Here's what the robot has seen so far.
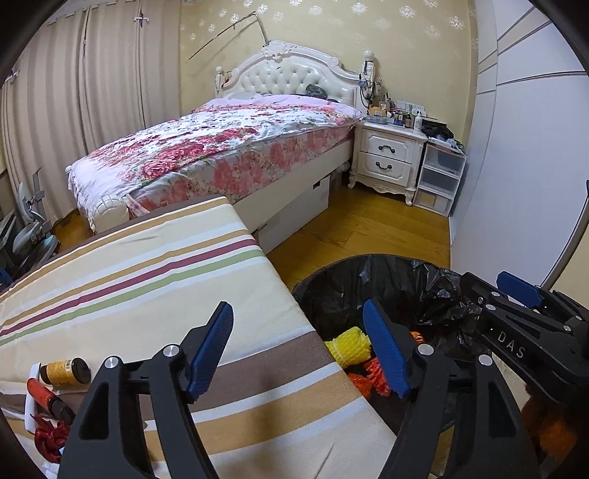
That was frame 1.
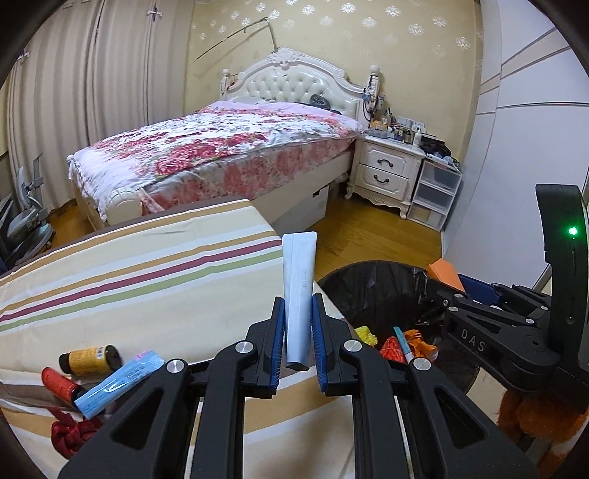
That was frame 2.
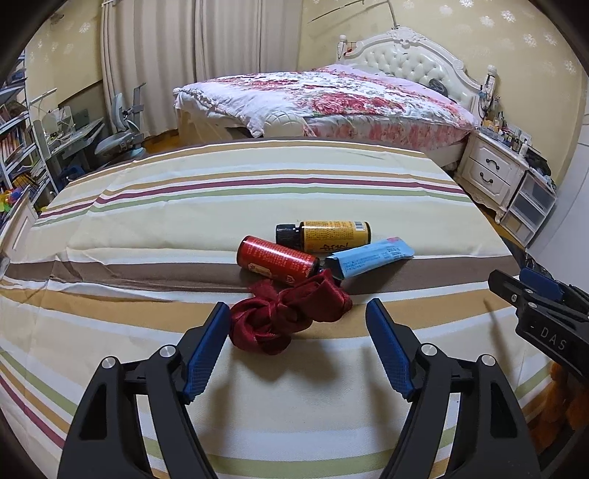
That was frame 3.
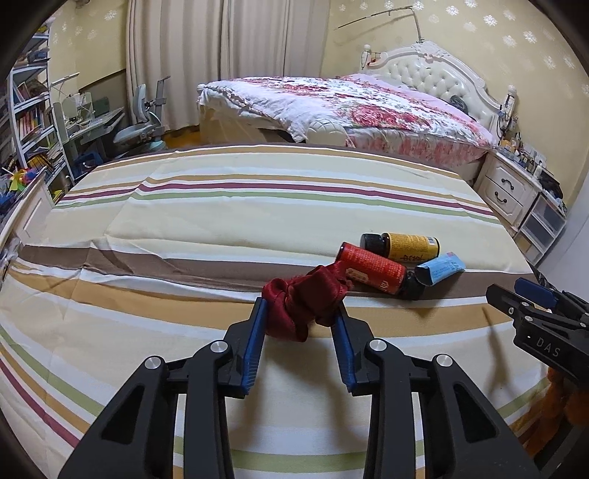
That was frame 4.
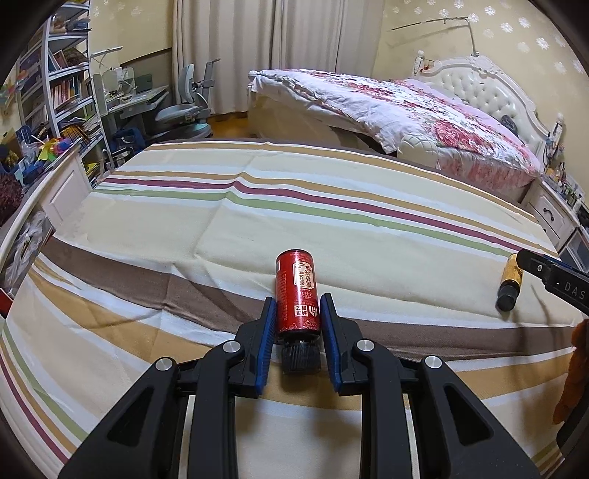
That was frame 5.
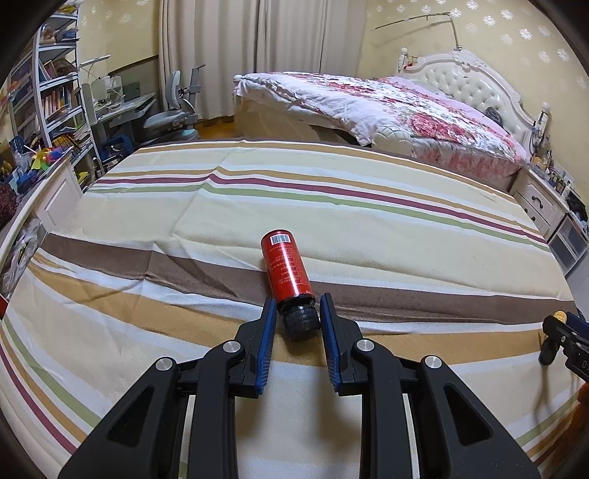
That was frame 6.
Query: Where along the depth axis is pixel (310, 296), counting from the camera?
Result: Roughly 12.7 centimetres.
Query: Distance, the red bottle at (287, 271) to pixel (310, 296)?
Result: Best guess: 2.0 centimetres.
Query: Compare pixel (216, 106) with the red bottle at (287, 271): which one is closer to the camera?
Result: the red bottle at (287, 271)
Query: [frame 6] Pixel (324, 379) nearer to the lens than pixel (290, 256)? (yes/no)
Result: yes
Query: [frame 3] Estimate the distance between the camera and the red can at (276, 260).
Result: Somewhere near 14.5 centimetres.
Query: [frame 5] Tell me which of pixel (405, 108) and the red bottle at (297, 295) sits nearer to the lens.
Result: The red bottle at (297, 295) is nearer the lens.
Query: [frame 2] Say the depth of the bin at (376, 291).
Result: I'd estimate 36.0 centimetres.
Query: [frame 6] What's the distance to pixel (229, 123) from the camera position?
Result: Pixel (229, 123) sits about 227.3 centimetres away.
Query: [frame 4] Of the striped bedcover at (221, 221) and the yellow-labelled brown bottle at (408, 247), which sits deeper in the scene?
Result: The striped bedcover is further.
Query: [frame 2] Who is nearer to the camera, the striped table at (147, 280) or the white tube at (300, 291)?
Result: The white tube is the nearer one.
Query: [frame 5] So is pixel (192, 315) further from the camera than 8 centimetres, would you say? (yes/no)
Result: yes
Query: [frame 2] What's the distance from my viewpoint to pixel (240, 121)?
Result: About 122.0 centimetres.
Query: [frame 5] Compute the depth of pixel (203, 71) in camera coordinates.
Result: That's 167.3 centimetres.
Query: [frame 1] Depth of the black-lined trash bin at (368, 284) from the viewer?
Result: 32.6 centimetres, roughly.
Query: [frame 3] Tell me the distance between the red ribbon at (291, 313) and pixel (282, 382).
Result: They're about 4.4 centimetres apart.
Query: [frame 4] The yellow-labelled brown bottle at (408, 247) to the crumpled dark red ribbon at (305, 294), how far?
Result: Approximately 11.3 centimetres.
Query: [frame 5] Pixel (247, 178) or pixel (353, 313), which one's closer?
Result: Pixel (353, 313) is in front.
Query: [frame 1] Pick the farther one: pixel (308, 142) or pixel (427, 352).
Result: It's pixel (308, 142).
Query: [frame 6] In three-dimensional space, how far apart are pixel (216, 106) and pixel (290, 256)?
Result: My estimate is 274.1 centimetres.
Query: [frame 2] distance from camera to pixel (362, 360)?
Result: About 6.6 centimetres.
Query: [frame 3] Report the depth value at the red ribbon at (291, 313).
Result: Approximately 10.8 centimetres.
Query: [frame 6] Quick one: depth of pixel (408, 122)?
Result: Maybe 49.8 centimetres.
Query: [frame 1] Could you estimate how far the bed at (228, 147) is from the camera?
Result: Around 66.1 centimetres.
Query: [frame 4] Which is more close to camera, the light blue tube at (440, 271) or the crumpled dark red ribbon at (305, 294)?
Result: Going with the crumpled dark red ribbon.
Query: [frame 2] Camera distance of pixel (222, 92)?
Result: I'd say 226.2 centimetres.
